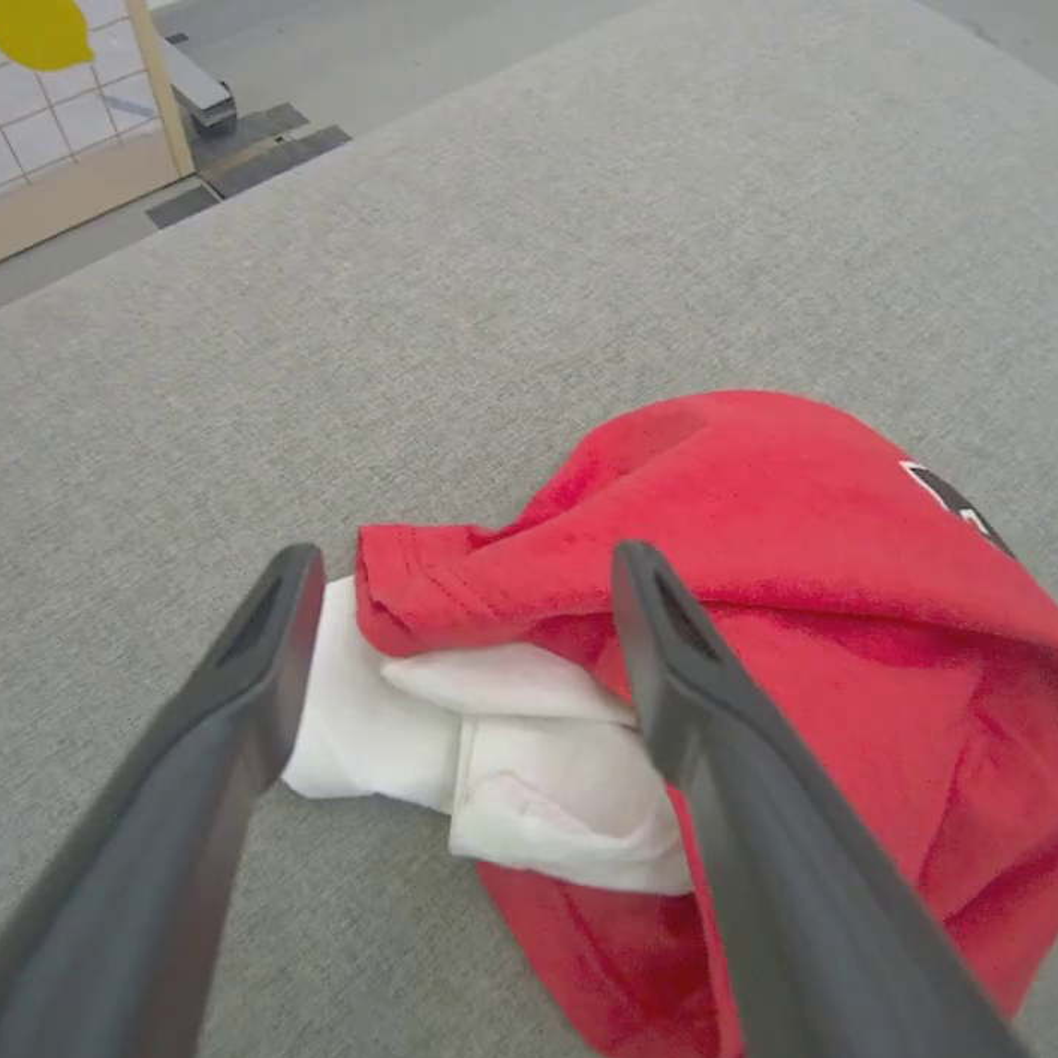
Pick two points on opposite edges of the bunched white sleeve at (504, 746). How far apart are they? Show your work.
Physical span ≈ 5.0 cm
Opposite edges: (463, 857), (541, 649)
Span in the image = √((541 - 463)² + (857 - 649)²) = 222 px
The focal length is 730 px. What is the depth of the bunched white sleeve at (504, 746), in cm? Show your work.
Depth = focal length · physical span / span in the image = 730 · 5.0 / 222 = 16.4 cm
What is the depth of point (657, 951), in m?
0.17
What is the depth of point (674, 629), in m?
0.09
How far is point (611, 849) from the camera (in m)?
0.15
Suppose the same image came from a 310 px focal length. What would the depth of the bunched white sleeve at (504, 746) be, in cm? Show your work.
Depth = focal length · physical span / span in the image = 310 · 5.0 / 222 = 7.0 cm
